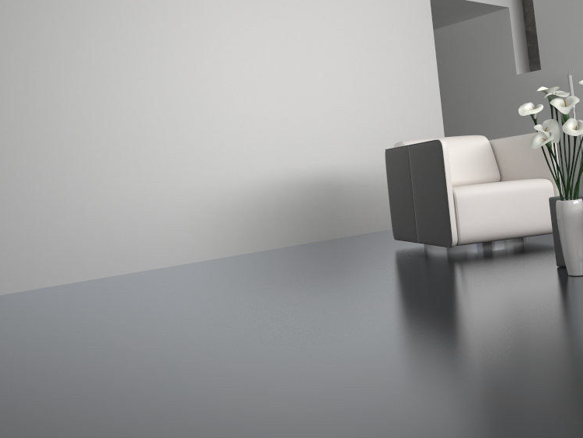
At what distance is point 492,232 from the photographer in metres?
3.86

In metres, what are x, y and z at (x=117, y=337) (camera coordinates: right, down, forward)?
(-0.62, 0.41, 2.55)

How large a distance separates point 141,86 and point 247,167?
1.02 m

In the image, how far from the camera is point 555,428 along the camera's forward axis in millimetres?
1280

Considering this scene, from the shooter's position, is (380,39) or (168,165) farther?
(380,39)

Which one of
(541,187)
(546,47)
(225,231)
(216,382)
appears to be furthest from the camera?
(546,47)

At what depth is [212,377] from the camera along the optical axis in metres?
1.87

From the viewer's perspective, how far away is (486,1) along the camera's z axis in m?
7.20

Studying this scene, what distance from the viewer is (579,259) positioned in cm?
279

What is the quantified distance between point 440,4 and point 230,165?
3.40 metres

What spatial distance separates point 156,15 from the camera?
4763 millimetres

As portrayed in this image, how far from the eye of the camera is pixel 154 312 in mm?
3001

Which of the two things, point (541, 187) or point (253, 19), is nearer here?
point (541, 187)

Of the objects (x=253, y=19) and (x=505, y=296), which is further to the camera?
(x=253, y=19)

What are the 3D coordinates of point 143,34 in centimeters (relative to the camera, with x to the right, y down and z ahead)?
(-103, -128, 470)

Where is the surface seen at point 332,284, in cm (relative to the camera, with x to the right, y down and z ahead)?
(19, 30, 327)

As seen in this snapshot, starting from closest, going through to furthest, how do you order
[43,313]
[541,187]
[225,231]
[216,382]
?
[216,382] → [43,313] → [541,187] → [225,231]

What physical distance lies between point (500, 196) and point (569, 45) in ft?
13.0

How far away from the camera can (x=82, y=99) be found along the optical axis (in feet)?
14.6

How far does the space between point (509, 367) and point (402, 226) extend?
281 cm

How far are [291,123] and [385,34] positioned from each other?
1.47 m

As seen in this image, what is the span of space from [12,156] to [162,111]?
3.43 feet

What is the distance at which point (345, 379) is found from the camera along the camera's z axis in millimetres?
1728
